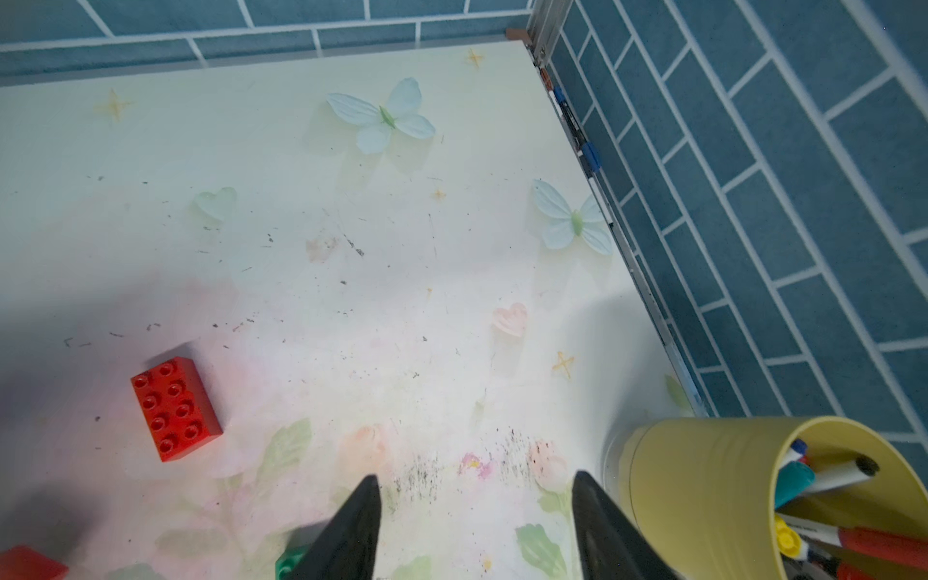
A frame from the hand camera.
So is the round yellow cup at (703, 483) left of the fingers, or right of them?
right
What depth does the camera see the round yellow cup at (703, 483) at, in inches?
8.5 inches
